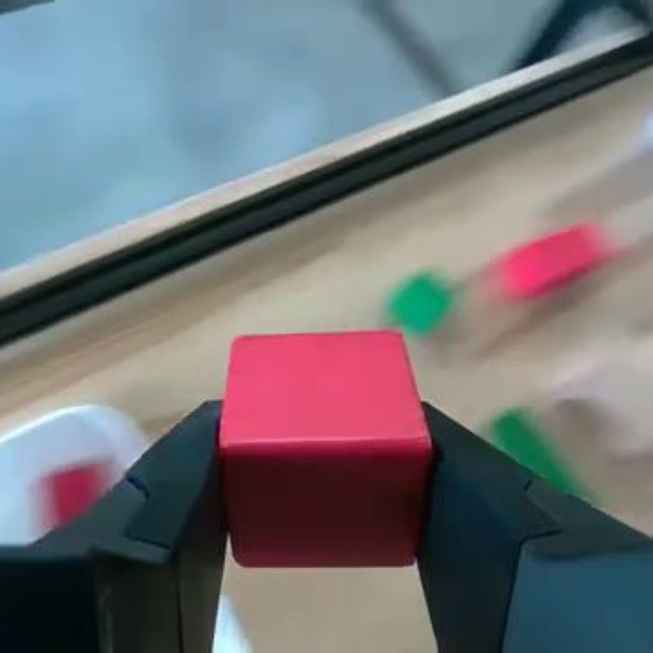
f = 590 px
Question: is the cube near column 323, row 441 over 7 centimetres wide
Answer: no

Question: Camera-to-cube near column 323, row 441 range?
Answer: About 8.3 centimetres from the camera.

